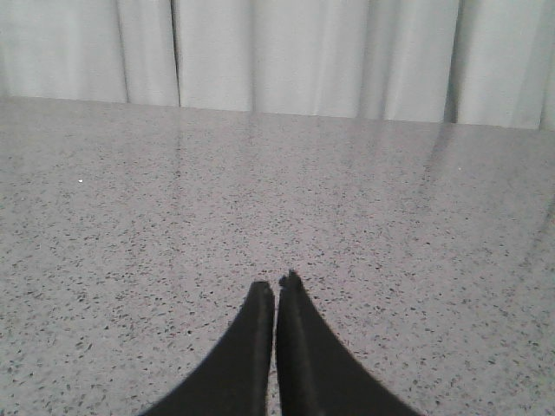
**Question:** Estimate the distance from the camera to pixel (519, 254).
**Answer:** 0.318 m

**Question:** How far does pixel (329, 267) lie from the point of view of this shot?
**Answer:** 0.284 m

**Question:** Distance of pixel (55, 278) from the lens?
**Answer:** 0.253 m

**Question:** camera to pixel (409, 17) longer than camera to pixel (410, 249)?
**Answer:** Yes

**Question:** How far into the scene is pixel (75, 58), counting from the camera?
**Answer:** 0.583 m

**Question:** Let me know the depth of pixel (510, 63).
**Answer:** 0.624 m

